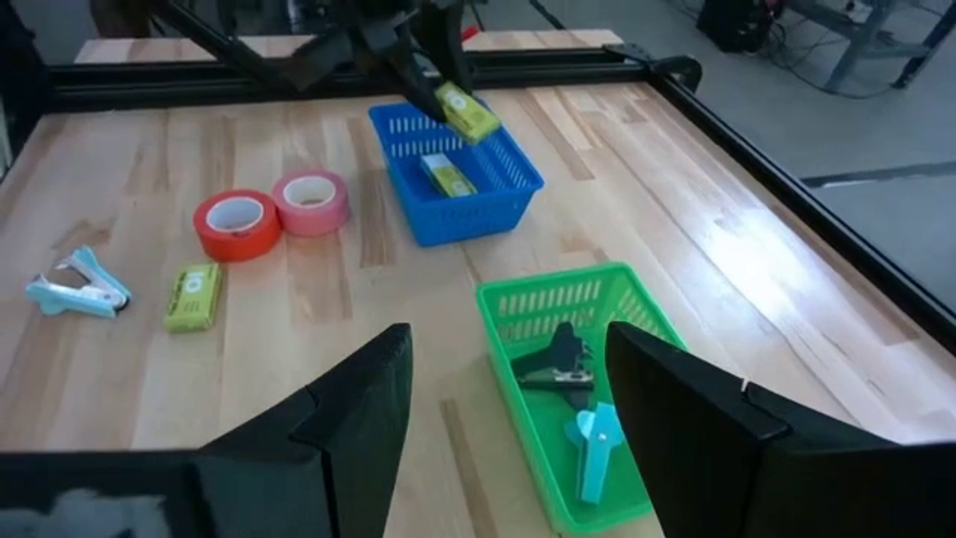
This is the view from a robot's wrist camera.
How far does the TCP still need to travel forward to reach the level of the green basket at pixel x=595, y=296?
about 22 centimeters
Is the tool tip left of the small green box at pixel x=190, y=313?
no
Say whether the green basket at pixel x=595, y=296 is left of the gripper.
no
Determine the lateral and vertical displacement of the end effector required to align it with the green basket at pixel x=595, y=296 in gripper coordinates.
right 7 centimeters / down 9 centimeters
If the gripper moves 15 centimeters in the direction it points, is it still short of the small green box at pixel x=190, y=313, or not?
yes
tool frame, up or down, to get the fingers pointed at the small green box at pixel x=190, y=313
down
